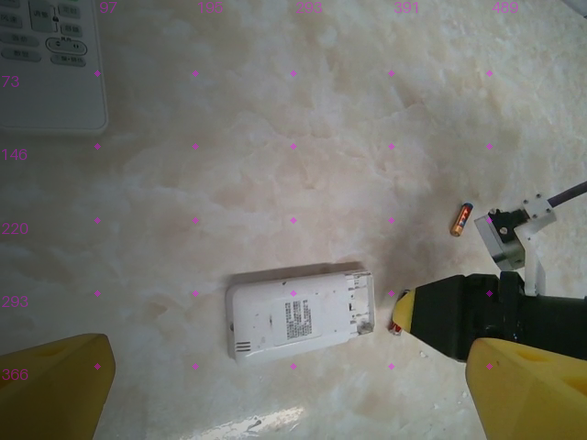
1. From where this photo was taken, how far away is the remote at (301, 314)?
Around 0.257 meters
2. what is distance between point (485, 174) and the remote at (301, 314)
Around 0.309 meters
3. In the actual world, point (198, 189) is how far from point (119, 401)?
Around 0.137 meters
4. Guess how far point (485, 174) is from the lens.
Around 0.427 meters
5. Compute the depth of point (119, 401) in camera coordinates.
Around 0.208 meters
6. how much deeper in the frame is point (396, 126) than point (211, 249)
Around 0.107 meters
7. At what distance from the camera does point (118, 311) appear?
Around 0.212 meters
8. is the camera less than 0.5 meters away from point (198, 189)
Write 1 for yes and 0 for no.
1
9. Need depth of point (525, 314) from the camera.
Around 0.240 meters
